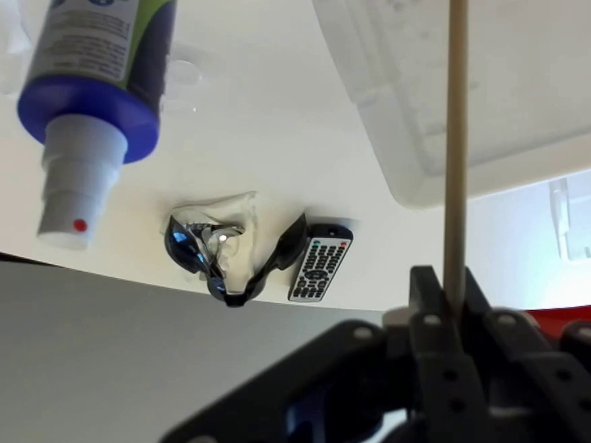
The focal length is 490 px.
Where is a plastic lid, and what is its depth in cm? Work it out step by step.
Pixel: (85, 142)
Edge pixels: (72, 249), (89, 117)
Span in the image = sqrt((89 - 72)^2 + (249 - 117)^2) = 133 px
Real span ≈ 5.0 cm
Depth = focal length * real span / span in the image = 490 * 5.0 / 133 = 18.4 cm
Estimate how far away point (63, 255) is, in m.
0.595
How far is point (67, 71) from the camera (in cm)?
17.9
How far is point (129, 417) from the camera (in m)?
1.615
